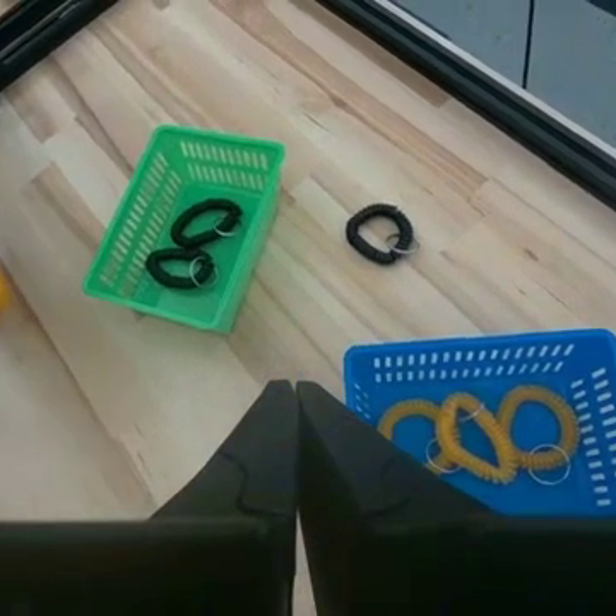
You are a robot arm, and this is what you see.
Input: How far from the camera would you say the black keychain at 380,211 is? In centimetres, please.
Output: Around 43.2 centimetres
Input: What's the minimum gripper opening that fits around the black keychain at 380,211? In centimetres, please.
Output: Around 4.4 centimetres
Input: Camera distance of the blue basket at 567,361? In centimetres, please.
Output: Around 34.1 centimetres
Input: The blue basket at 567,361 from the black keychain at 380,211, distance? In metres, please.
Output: Around 0.171 metres
